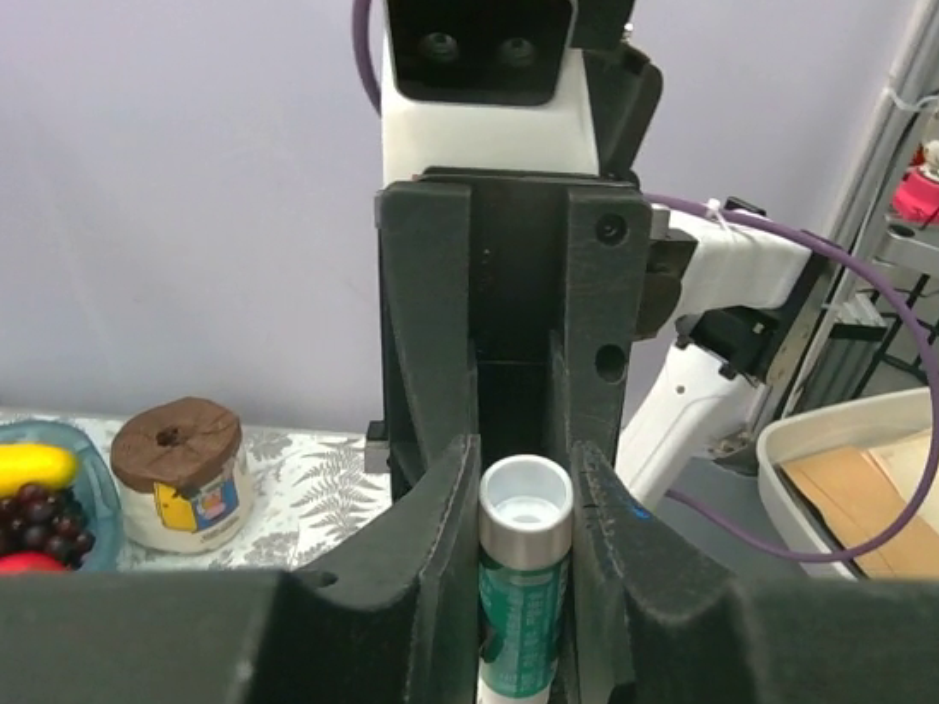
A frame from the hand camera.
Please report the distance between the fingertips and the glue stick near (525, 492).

0.6 in

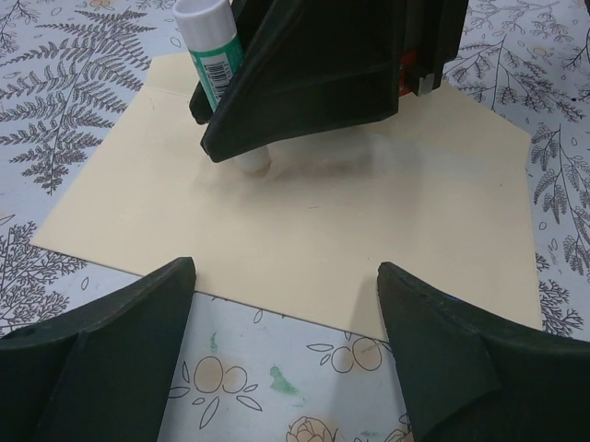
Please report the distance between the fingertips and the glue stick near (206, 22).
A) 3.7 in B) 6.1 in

A) 3.7 in

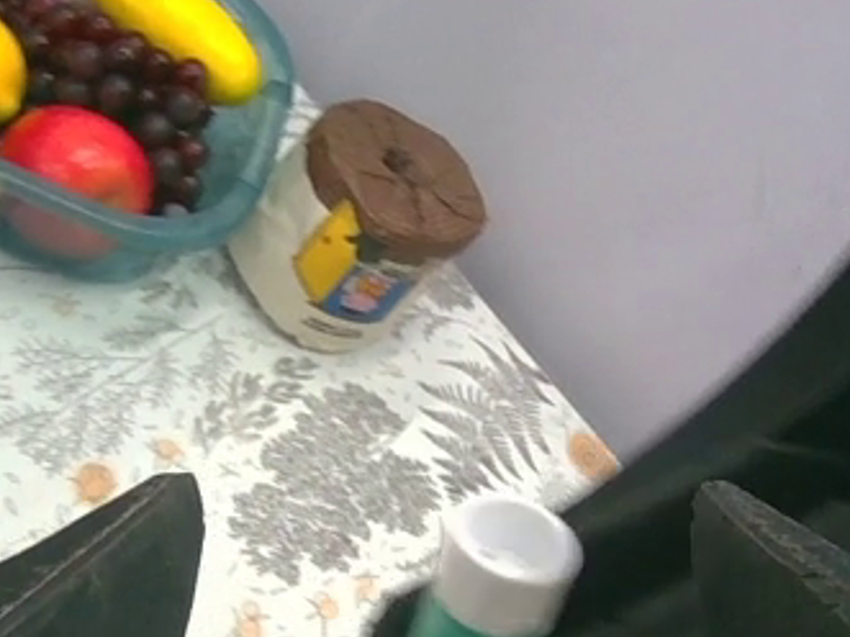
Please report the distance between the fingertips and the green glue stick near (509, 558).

0.5 in

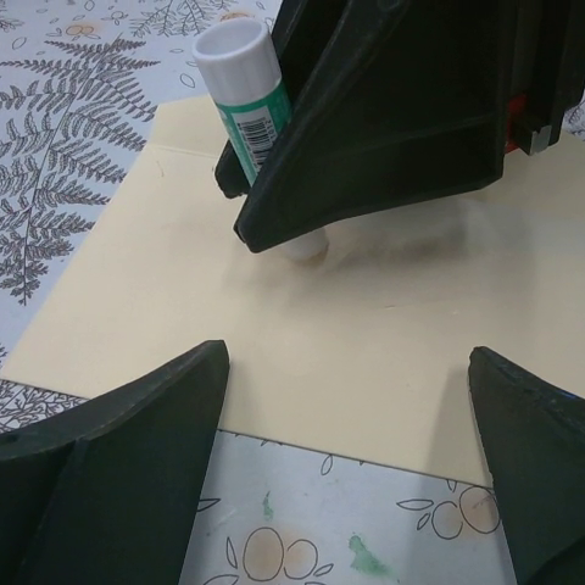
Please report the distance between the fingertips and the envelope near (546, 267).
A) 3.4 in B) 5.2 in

A) 3.4 in

